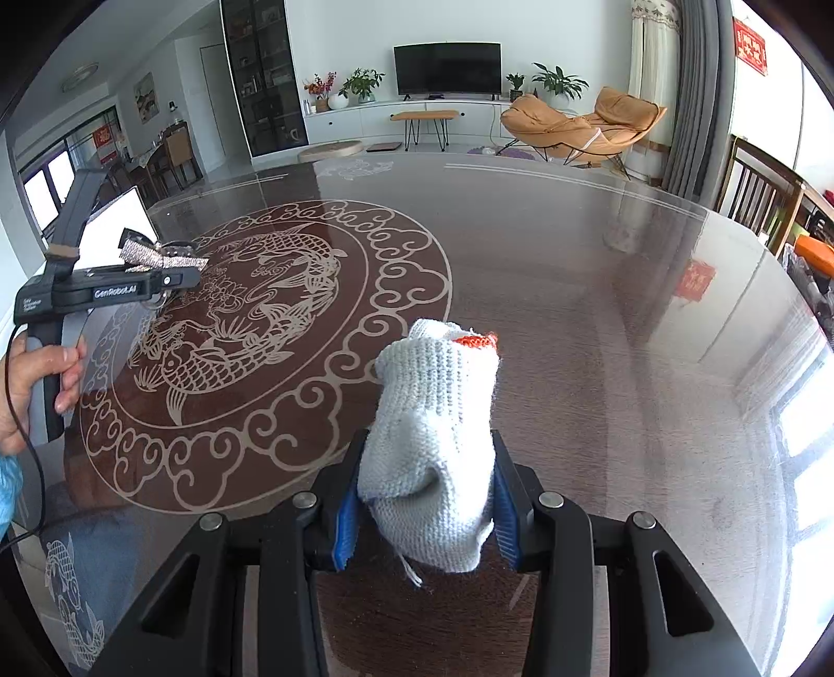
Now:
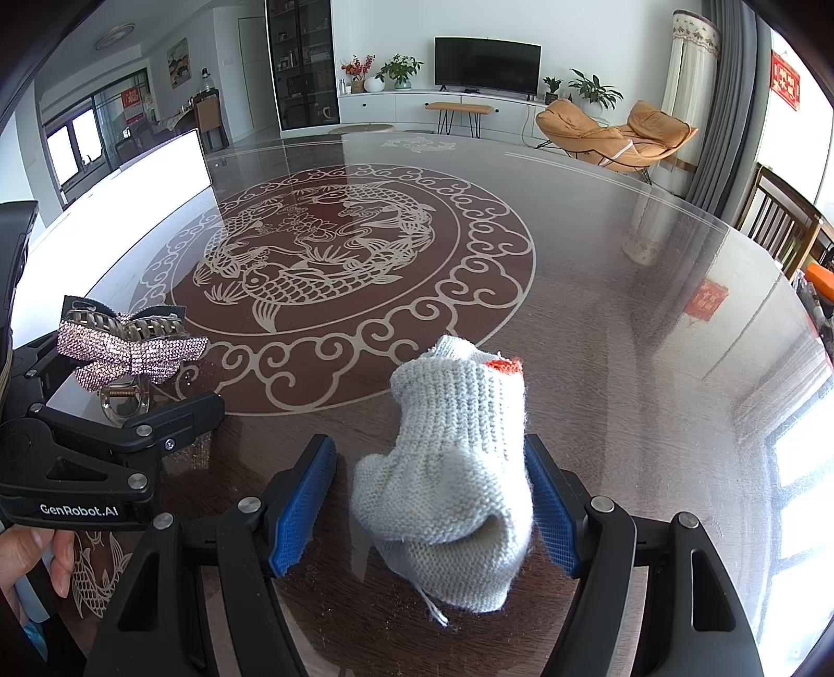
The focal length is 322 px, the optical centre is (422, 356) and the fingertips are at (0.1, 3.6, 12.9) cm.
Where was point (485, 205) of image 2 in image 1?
[404, 239]
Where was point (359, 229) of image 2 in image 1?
[265, 293]
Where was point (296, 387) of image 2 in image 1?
[195, 487]
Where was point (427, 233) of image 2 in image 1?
[330, 288]
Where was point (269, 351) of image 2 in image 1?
[176, 447]
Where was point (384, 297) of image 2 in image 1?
[272, 382]
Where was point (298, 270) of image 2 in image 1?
[205, 350]
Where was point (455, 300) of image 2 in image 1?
[343, 378]
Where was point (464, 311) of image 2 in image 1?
[349, 392]
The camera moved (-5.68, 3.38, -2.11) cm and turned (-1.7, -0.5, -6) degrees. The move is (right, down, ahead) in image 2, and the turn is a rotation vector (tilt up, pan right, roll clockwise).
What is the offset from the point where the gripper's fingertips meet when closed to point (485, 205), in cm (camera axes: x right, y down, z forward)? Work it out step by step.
Same point in image 1: (404, 239)
Lens distortion: too large to triangulate
Depth by eye ≈ 25.4 cm
Right of the camera ≈ 5.5 cm
Down from the camera ≈ -13.2 cm
Offset = (right, down, depth) - fingertips = (5.5, -13.2, 25.4) - (0.1, 3.6, 12.9) = (5.4, -16.8, 12.5) cm
Between the fingers? no
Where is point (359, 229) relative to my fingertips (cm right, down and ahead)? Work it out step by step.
Same point in image 1: (265, 293)
Lens distortion: too large to triangulate
Depth by eye ≈ 22.8 cm
Right of the camera ≈ -4.8 cm
Down from the camera ≈ -9.7 cm
Offset = (right, down, depth) - fingertips = (-4.8, -9.7, 22.8) - (0.1, 3.6, 12.9) = (-4.9, -13.3, 9.9) cm
Between the fingers? no
